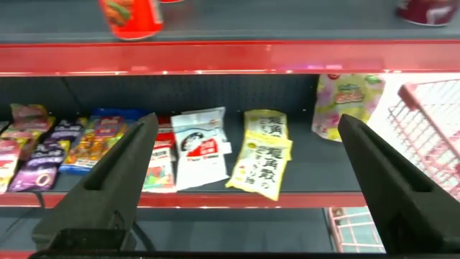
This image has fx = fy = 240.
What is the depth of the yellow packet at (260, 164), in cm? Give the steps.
True size ~ 12.4 cm
Endpoints: (238, 158), (283, 170)
Size in pixels = sqrt((283 - 238)**2 + (170 - 158)**2) = 47 px
Distance from the camera = focal length * true size / size in pixels = 240 * 12.4 / 47 = 63.3 cm
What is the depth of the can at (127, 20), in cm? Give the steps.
True size ~ 6.4 cm
Endpoints: (107, 20), (162, 20)
Size in pixels = 162 - 107 = 55 px
Distance from the camera = focal length * true size / size in pixels = 240 * 6.4 / 55 = 27.9 cm
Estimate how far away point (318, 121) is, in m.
0.70
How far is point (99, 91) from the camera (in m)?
0.74
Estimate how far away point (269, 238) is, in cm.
89.7
